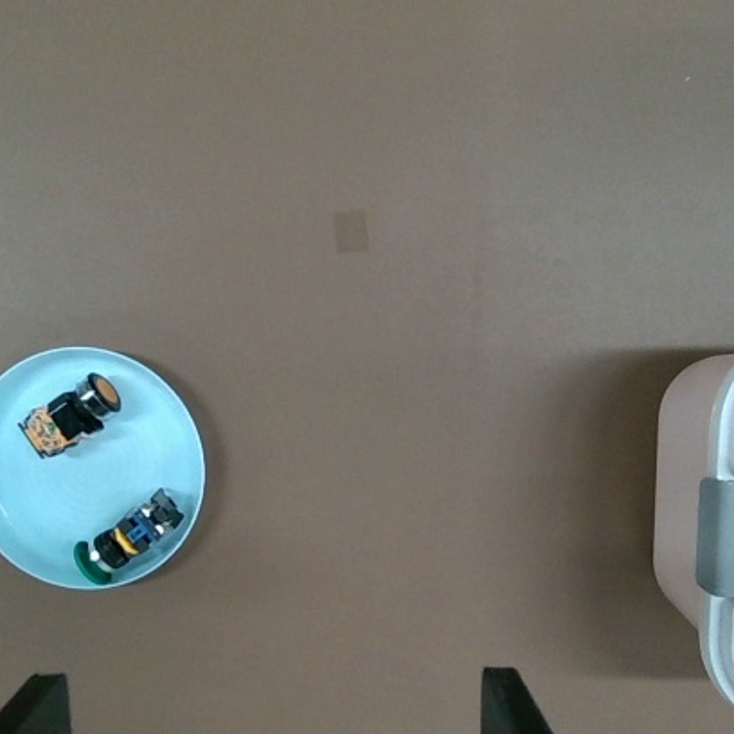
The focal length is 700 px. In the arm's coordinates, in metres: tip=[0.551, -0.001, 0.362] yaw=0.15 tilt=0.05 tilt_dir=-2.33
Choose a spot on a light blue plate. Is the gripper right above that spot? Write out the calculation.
Light blue plate: pixel (36, 502)
Going straight down, the gripper lands at: (329, 444)
Offset right in the picture ≈ -0.229 m
Offset up in the picture ≈ -0.043 m
Picture right, in the arm's axes = (cos(yaw), sin(yaw)) = (cos(0.15), sin(0.15)) = (0.989, 0.149)
Picture up, in the arm's axes = (-sin(yaw), cos(yaw)) = (-0.149, 0.989)
Move = offset right × picture right + offset up × picture up = -0.229 × (0.989, 0.149) + (-0.043) × (-0.149, 0.989) = (-0.220, -0.077) m
New position = tip + move = (0.551, -0.001) + (-0.220, -0.077) = (0.331, -0.078) m
Length of the move = √((-0.220)² + (-0.077)²) = 0.233 m
Lined up (within 0.02 m)? 0.233 ≥ 0.02, so no
